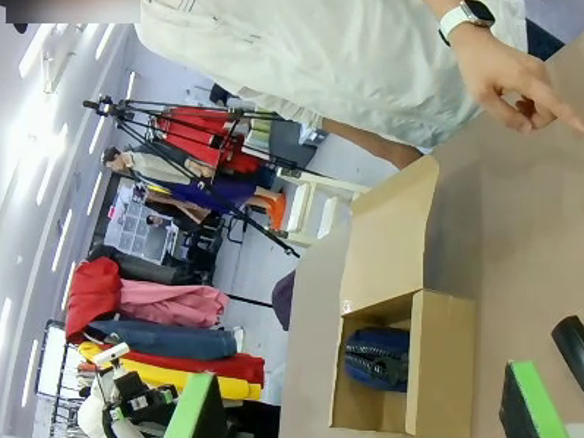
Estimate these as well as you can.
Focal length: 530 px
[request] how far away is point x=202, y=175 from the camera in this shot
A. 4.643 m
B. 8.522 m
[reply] A
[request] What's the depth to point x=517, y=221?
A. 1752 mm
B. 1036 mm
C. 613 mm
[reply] C
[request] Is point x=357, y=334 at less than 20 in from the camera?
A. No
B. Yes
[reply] A
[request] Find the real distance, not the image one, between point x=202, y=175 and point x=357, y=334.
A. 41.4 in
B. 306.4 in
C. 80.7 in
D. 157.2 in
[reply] D
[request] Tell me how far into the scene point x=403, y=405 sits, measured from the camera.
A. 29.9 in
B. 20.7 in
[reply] A
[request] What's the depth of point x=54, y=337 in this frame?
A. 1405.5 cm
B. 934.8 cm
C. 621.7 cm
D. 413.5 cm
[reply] C
